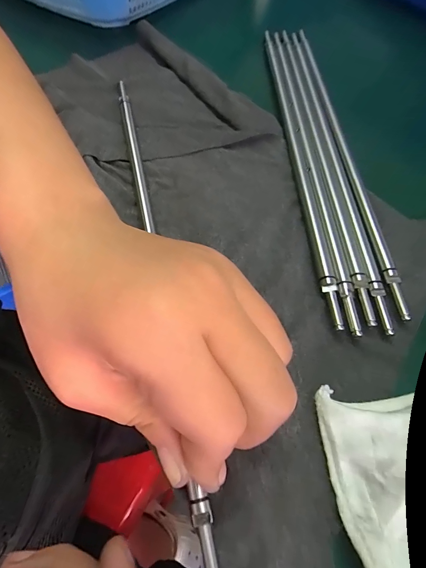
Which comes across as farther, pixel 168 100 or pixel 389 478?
pixel 168 100

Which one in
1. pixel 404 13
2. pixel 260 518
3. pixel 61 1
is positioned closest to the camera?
pixel 260 518

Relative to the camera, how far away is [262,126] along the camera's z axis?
209 millimetres

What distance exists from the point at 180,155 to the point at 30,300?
13.6 centimetres

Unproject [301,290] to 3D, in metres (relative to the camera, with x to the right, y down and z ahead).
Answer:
(0.044, 0.003, 0.159)

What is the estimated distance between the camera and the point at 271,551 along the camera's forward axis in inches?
4.19

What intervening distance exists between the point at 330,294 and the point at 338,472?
0.075 meters

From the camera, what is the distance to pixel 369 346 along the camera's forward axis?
148mm

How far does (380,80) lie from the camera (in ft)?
1.544

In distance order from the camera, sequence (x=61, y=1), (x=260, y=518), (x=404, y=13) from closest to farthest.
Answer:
(x=260, y=518) < (x=61, y=1) < (x=404, y=13)

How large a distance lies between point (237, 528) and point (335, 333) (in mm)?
88

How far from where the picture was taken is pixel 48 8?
27.8 centimetres

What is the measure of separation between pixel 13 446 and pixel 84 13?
34.0 centimetres

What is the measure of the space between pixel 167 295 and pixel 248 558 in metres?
0.095

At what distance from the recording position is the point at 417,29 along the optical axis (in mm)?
346

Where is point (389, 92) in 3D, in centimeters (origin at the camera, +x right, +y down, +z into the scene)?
(27.5, -29.7, 49.4)

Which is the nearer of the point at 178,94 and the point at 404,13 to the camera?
the point at 178,94

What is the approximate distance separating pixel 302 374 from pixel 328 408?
0.019 m

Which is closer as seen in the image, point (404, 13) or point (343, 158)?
point (343, 158)

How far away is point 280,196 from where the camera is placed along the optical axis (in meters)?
0.190

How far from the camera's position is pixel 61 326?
0.327 feet

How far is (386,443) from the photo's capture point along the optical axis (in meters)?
0.114

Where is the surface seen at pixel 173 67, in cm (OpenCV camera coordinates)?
(-3.0, -16.4, 24.0)
